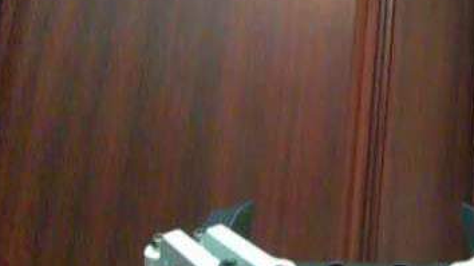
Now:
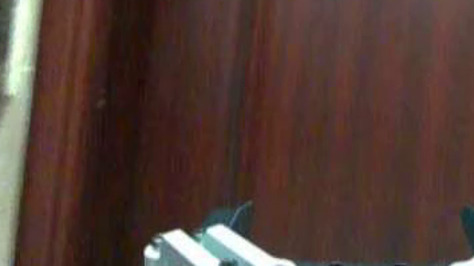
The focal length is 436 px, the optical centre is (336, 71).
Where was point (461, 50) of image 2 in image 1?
[254, 89]
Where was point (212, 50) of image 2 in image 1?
out of view
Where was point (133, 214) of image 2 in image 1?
out of view
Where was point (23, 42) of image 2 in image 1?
out of view
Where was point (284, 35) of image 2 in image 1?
[34, 69]
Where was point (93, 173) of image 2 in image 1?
out of view
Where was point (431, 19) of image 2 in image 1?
[221, 55]
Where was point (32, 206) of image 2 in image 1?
out of view
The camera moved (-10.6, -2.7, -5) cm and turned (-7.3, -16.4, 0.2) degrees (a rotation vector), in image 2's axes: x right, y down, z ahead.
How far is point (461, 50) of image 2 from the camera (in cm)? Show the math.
Match in image 1: (254, 89)
Lens distortion: small
Corrected for the turn = (254, 89) rotated by (7.3, 16.4, -0.2) degrees = (380, 33)
Parallax in x = 380 − 461 = -81 px
Pixels from centre = 380 − 336 = 44 px
Depth = (focal length × move right − pixels from centre × move ahead) ÷ parallax = (436 × (-10.6) − 44 × (-5)) ÷ (-81) = (-4621.6 − (-220)) ÷ (-81) = -4401.6 ÷ (-81) = 54.3 cm
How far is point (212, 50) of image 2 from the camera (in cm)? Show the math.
Match in image 1: out of view, so can't triangulate
Depth ≈ 56.7 cm
